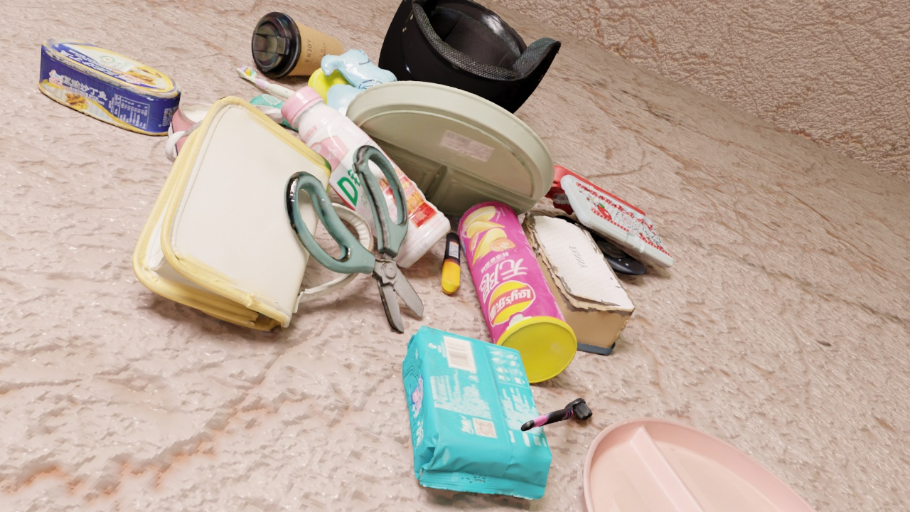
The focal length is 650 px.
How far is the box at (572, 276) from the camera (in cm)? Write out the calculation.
Edges: (545, 215), (609, 354)
Physical size across the line of sight ≈ 16.3 cm
Size in pixels = sqrt((609 - 545)^2 + (354 - 215)^2) = 153 px
Distance from the camera = focal length * physical size / size in pixels = 650 * 16.3 / 153 = 69.2 cm
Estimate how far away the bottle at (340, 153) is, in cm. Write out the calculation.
Edges: (293, 93), (429, 249)
Physical size across the line of sight ≈ 20.3 cm
Size in pixels = sqrt((429 - 293)^2 + (249 - 93)^2) = 207 px
Distance from the camera = focal length * physical size / size in pixels = 650 * 20.3 / 207 = 63.7 cm
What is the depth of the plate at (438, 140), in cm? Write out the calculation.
Edges: (393, 82), (523, 213)
Physical size across the line of sight ≈ 19.6 cm
Size in pixels = sqrt((523 - 393)^2 + (213 - 82)^2) = 185 px
Distance from the camera = focal length * physical size / size in pixels = 650 * 19.6 / 185 = 68.9 cm
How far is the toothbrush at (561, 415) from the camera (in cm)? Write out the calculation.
Edges: (521, 430), (585, 401)
Physical size across the line of sight ≈ 5.2 cm
Size in pixels = sqrt((585 - 521)^2 + (430 - 401)^2) = 70 px
Distance from the camera = focal length * physical size / size in pixels = 650 * 5.2 / 70 = 48.3 cm
